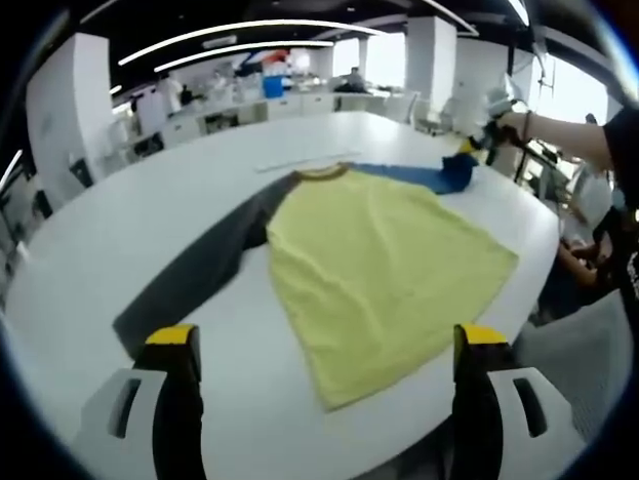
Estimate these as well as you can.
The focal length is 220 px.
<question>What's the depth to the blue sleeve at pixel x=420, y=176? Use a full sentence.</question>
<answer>In this image, the depth of the blue sleeve at pixel x=420, y=176 is roughly 468 mm.</answer>
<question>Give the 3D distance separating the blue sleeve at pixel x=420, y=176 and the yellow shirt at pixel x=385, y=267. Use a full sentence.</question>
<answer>The vector from the blue sleeve at pixel x=420, y=176 to the yellow shirt at pixel x=385, y=267 has a length of 312 mm.</answer>
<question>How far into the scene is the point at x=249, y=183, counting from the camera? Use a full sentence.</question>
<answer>Seen from the camera, the point at x=249, y=183 lies at a depth of 454 mm.</answer>
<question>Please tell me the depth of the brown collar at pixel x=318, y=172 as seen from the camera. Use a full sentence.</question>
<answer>Relative to the camera, the brown collar at pixel x=318, y=172 sits at a depth of 467 mm.</answer>
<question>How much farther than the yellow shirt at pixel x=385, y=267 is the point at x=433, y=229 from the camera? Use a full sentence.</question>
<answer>The camera's distance to the point at x=433, y=229 is greater than its distance to the yellow shirt at pixel x=385, y=267 by 53 mm.</answer>
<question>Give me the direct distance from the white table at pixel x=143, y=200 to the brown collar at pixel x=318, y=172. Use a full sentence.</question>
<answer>The segment joining the white table at pixel x=143, y=200 and the brown collar at pixel x=318, y=172 has a length of 479 mm.</answer>
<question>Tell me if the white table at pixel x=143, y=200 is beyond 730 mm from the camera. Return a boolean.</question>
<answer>false</answer>
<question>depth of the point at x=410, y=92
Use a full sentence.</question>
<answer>Along the camera's viewing axis, the point at x=410, y=92 is 2016 mm out.</answer>
